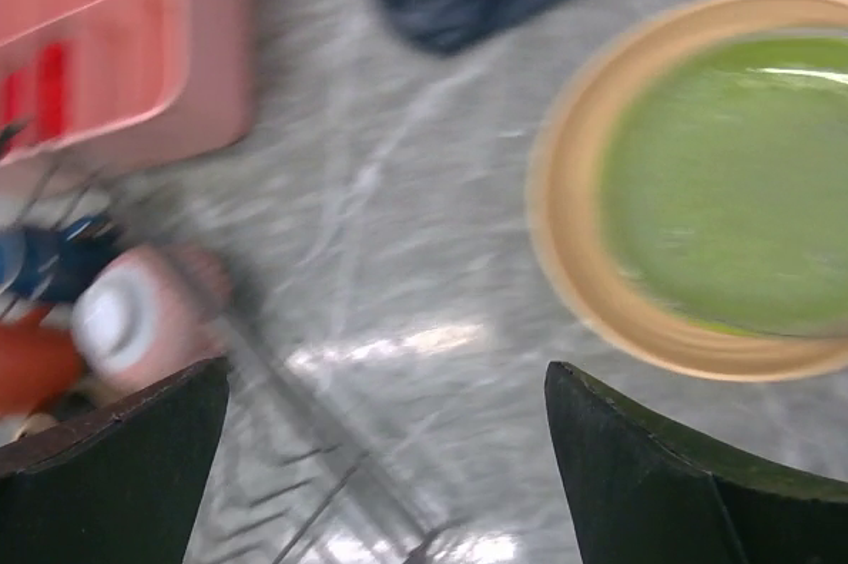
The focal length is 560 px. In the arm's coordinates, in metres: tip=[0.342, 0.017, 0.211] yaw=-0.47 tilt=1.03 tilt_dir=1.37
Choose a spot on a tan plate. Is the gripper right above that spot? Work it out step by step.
Tan plate: pixel (565, 171)
Where the gripper would land: (538, 364)
Error right in the picture ~ 0.021 m
Error up in the picture ~ 0.111 m
Picture right, in the arm's axes = (cos(yaw), sin(yaw)) = (cos(-0.47), sin(-0.47)) = (0.892, -0.453)
Picture up, in the arm's axes = (-sin(yaw), cos(yaw)) = (0.453, 0.892)
Move = error right * picture right + error up * picture up = 0.021 * (0.892, -0.453) + 0.111 * (0.453, 0.892) = (0.069, 0.089) m
Target = tip + move = (0.342, 0.017) + (0.069, 0.089) = (0.411, 0.106) m
Length of the move = sqrt(0.069**2 + 0.089**2) = 0.113 m
Lined up (within 0.02 m)? 0.113 >= 0.02, so no
